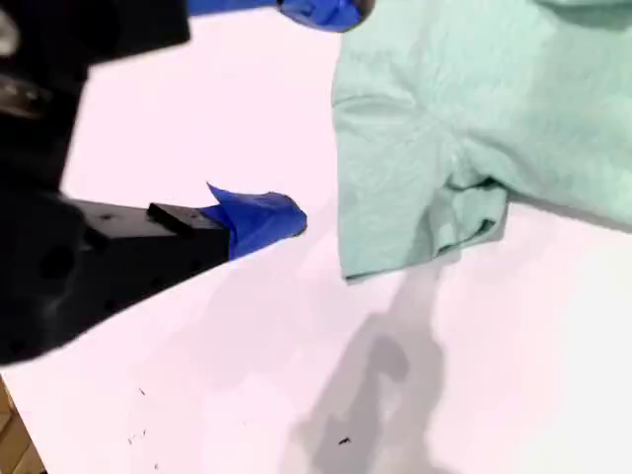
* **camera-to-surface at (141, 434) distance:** 22.8cm
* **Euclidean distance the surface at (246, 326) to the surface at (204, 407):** 4.6cm
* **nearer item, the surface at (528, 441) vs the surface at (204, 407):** the surface at (528, 441)
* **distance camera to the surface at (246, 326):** 20.3cm
